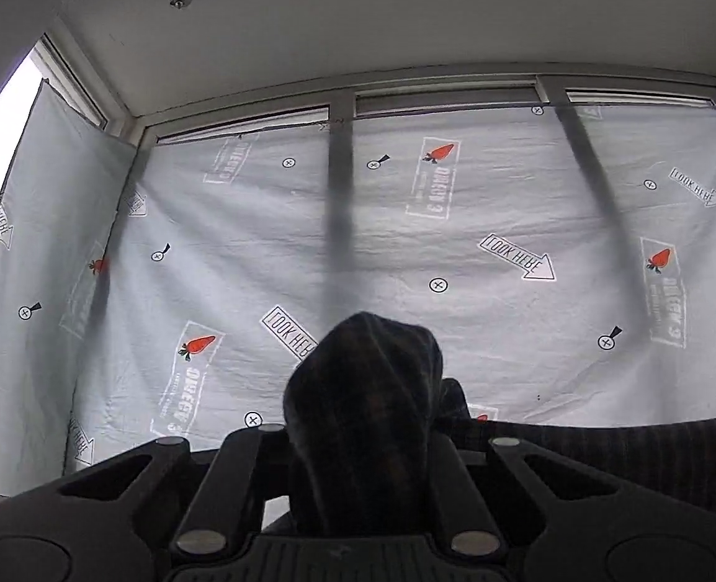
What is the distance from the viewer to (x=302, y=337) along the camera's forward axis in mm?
753

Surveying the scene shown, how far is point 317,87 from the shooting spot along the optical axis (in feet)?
3.614

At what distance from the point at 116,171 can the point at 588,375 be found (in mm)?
1132

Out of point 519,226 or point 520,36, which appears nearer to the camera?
point 519,226

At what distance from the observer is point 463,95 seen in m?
1.045

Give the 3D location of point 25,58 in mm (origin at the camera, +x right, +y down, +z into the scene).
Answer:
(-729, -523, 729)

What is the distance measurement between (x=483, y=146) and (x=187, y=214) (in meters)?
0.654

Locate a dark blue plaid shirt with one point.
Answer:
(364, 406)

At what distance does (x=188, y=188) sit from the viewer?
997mm

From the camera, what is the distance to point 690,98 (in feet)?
3.109

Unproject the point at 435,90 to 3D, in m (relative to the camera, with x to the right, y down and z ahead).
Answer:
(0.197, -0.498, 1.066)

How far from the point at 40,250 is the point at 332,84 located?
800mm

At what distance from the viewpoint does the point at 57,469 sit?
72.0 cm

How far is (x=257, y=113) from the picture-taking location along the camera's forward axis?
3.621 feet

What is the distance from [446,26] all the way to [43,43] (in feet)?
3.231

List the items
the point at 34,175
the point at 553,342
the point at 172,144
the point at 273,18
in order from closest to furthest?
the point at 553,342 < the point at 34,175 < the point at 273,18 < the point at 172,144

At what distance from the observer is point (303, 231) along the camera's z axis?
0.868 metres

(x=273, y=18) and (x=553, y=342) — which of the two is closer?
(x=553, y=342)
